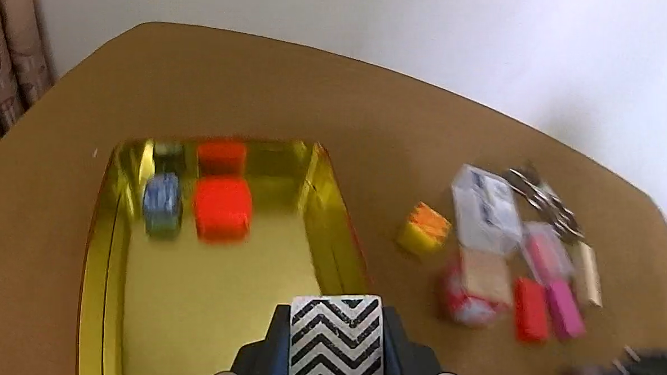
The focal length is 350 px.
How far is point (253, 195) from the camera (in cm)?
29.3
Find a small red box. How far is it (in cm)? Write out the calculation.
Pixel: (223, 205)
Opposite edges: (222, 176), (222, 241)
Size in pixels = 241 - 176 = 65 px
Real size ≈ 5.2 cm
Distance from the camera = focal length * real size / size in pixels = 350 * 5.2 / 65 = 28.0 cm
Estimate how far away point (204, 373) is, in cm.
20.2
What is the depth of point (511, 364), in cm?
25.4
